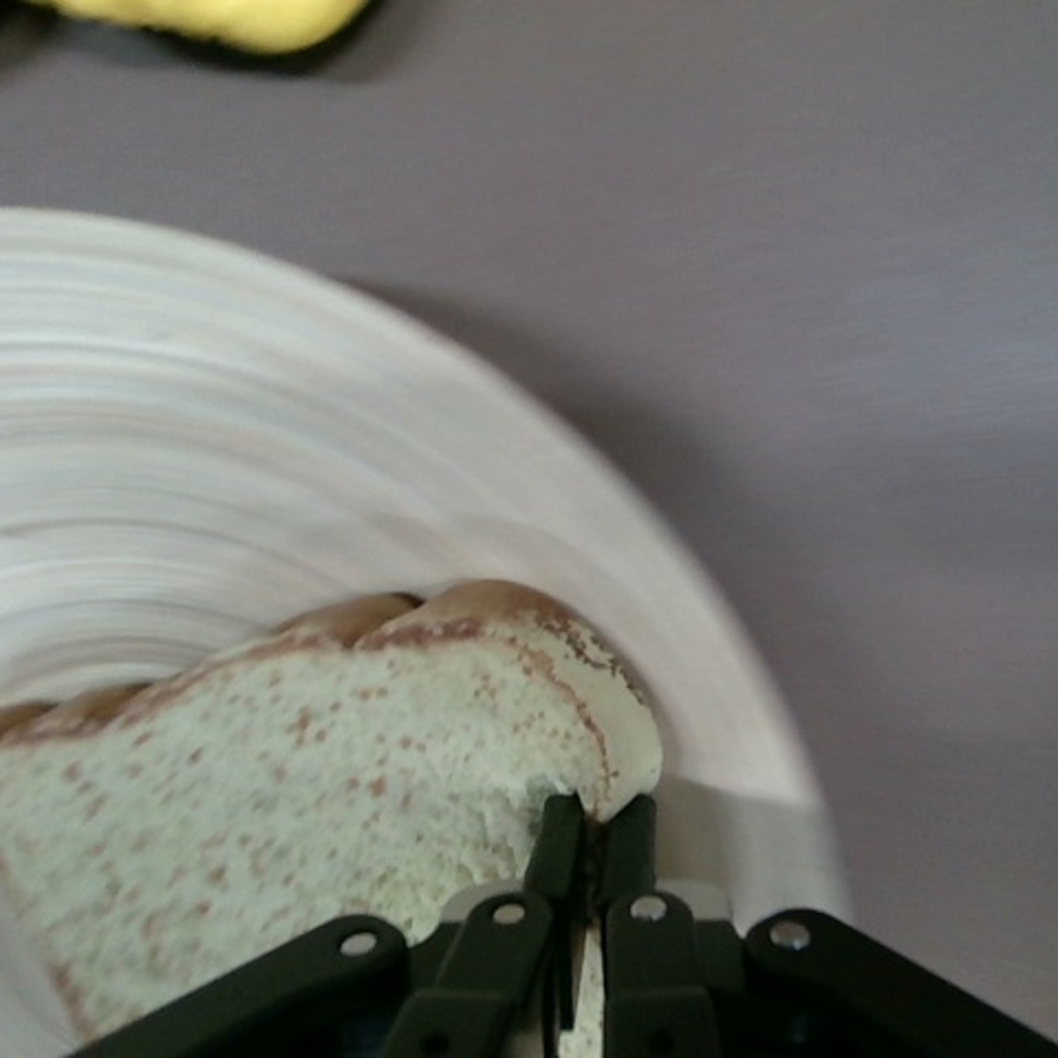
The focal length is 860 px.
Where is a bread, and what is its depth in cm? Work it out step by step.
Position in the image: (364, 759)
Edge pixels: (5, 886), (637, 691)
Span in the image = √((637 − 5)² + (886 − 691)²) = 661 px
Real span ≈ 12.8 cm
Depth = focal length × real span / span in the image = 860 × 12.8 / 661 = 16.7 cm
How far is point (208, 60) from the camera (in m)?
0.179
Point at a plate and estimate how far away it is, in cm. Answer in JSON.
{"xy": [206, 446], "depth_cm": 16.8}
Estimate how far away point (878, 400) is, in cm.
19.0
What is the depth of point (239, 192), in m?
0.183
